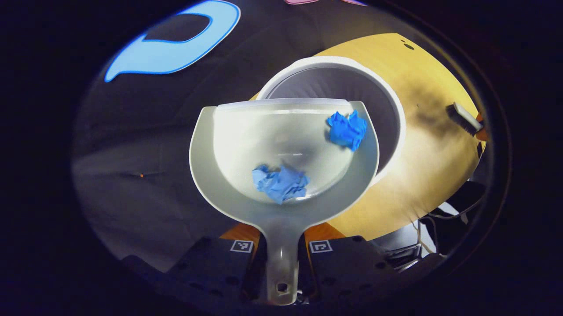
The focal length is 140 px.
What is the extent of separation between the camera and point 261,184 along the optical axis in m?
0.139

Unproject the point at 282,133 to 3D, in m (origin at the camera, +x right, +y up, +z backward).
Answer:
(0.002, 0.033, -0.147)

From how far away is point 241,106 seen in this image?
5.67 inches

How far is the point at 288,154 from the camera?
0.485 ft

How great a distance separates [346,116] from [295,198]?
11.9 cm

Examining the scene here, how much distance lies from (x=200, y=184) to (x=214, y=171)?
3.0 centimetres

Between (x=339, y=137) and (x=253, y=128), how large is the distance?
93mm

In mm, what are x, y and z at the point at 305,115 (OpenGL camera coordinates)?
(26, 56, -144)

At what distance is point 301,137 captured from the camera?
14.6 centimetres

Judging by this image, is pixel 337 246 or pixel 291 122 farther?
pixel 291 122

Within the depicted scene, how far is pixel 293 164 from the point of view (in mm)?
147

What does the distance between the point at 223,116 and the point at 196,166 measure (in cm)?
7.3

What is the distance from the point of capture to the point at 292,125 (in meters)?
0.146

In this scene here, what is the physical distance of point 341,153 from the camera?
0.468 feet

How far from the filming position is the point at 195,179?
0.112m

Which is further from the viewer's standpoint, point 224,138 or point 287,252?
point 224,138

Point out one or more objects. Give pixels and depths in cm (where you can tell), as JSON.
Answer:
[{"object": "dustpan", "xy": [282, 154], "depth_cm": 14.8}, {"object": "darker wad", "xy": [347, 130], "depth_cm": 12.9}, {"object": "paler wad", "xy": [279, 183], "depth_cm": 13.6}, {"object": "garbage bin", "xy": [386, 109]}]

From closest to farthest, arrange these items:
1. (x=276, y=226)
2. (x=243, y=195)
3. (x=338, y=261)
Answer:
(x=338, y=261)
(x=276, y=226)
(x=243, y=195)
